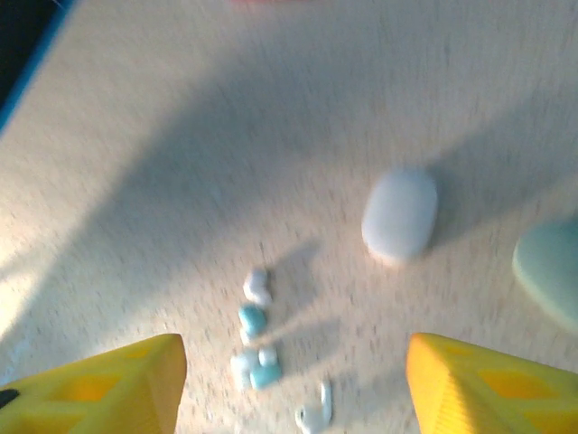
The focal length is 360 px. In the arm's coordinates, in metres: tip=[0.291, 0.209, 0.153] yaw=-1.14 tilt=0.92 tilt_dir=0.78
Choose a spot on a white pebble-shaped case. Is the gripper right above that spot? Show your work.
White pebble-shaped case: pixel (399, 214)
Spot straight below the gripper: (392, 357)
Gap right in the picture ~ 0.018 m
Gap up in the picture ~ 0.078 m
Picture right, in the arm's axes = (cos(yaw), sin(yaw)) = (cos(-1.14), sin(-1.14)) = (0.418, -0.909)
Picture up, in the arm's axes = (-sin(yaw), cos(yaw)) = (0.909, 0.418)
Move = gap right * picture right + gap up * picture up = 0.018 * (0.418, -0.909) + 0.078 * (0.909, 0.418) = (0.078, 0.016) m
Goal = tip + move = (0.291, 0.209) + (0.078, 0.016) = (0.369, 0.225) m
Length of the move = sqrt(0.078**2 + 0.016**2) = 0.080 m
Lined up (within 0.02 m)? 0.080 >= 0.02, so no
